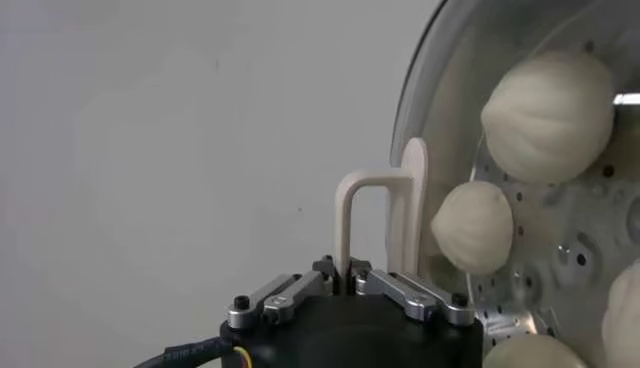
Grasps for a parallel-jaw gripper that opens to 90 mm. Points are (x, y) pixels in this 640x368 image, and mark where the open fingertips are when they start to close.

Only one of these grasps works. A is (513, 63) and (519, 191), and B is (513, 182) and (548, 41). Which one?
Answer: B

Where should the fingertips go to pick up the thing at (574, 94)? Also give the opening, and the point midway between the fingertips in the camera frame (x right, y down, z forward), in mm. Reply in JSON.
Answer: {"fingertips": [[538, 192], [540, 47]], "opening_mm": 90, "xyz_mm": [135, -43, 202]}

